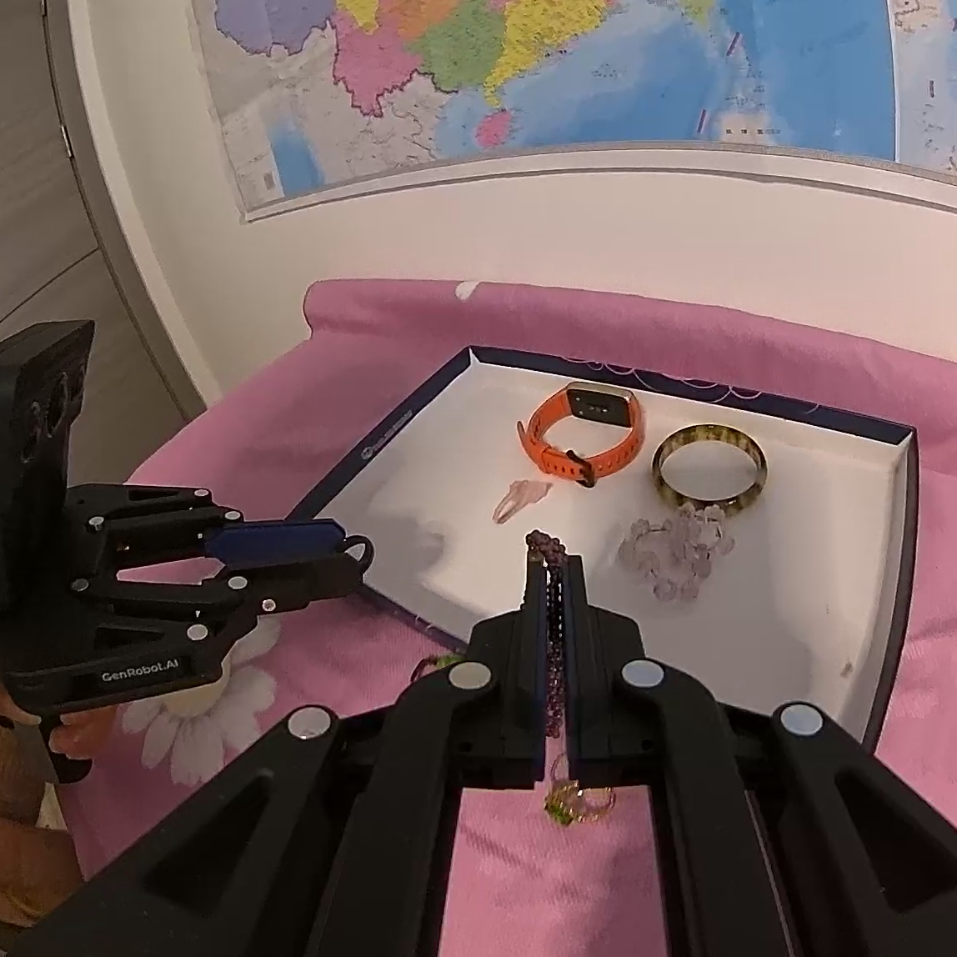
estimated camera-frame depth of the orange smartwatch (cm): 30.4
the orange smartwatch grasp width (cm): 6.8
